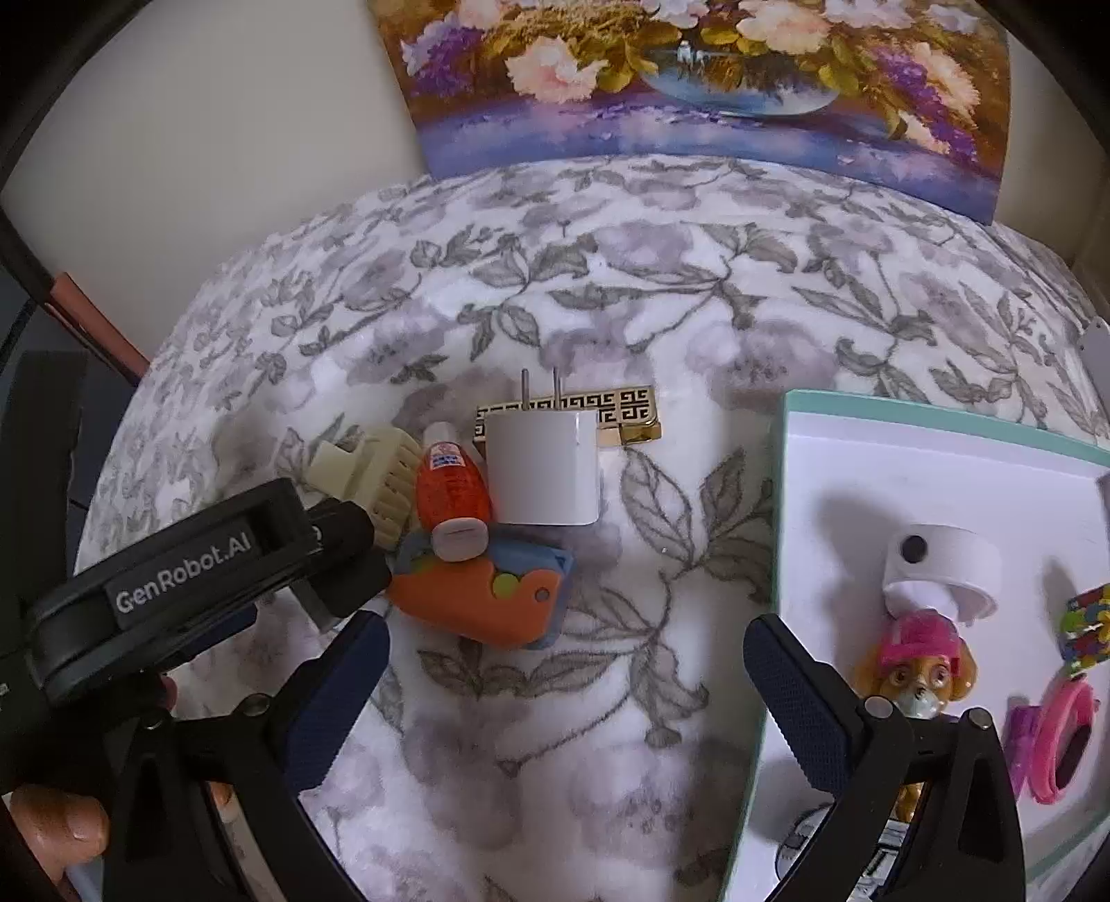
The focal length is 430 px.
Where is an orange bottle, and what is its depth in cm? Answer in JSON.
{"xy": [452, 499], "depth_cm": 15.2}
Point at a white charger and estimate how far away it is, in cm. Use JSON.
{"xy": [541, 455], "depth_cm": 15.2}
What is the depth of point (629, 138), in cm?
28.3
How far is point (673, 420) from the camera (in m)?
0.184
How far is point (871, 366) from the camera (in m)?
0.171
